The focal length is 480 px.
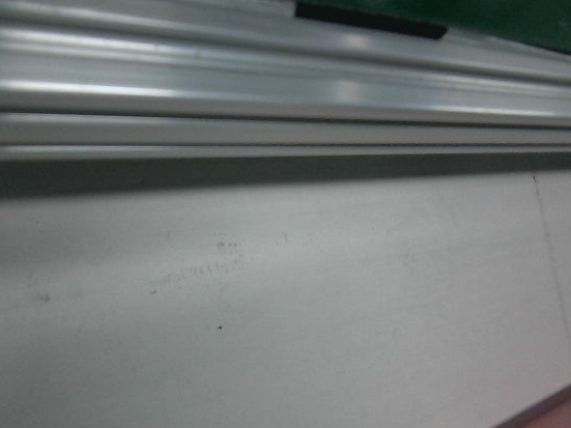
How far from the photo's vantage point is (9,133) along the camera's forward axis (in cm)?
9.6

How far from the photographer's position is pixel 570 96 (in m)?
0.158

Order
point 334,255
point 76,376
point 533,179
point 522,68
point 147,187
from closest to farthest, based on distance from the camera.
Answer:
point 522,68
point 76,376
point 147,187
point 334,255
point 533,179

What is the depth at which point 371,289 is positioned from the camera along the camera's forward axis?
14.09 inches

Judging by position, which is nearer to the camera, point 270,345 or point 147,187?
point 147,187

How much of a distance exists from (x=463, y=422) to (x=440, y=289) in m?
0.104

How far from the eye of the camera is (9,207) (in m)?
0.246

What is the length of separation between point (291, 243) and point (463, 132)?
0.621ft

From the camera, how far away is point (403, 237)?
0.383 meters

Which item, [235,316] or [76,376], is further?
[235,316]

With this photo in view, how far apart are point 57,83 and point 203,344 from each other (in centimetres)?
22.3

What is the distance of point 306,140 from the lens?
0.419 feet

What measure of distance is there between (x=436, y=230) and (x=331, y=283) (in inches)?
4.71

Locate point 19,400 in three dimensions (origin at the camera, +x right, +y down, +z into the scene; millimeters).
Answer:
(-131, 92, 235)

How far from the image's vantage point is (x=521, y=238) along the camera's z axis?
460 mm

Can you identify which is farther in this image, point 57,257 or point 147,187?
point 147,187

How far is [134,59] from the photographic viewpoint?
3.61 inches

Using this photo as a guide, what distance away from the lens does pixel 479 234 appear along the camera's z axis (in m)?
0.431

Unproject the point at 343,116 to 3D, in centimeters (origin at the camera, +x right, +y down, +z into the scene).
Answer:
(1.4, -2.4, 11.6)

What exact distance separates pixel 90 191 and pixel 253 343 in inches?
5.31

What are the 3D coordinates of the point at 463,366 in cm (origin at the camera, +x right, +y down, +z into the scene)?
(14.5, 12.4, 39.3)

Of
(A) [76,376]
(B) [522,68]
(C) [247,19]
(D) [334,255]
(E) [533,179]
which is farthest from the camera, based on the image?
(E) [533,179]

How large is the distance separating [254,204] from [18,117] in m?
0.229
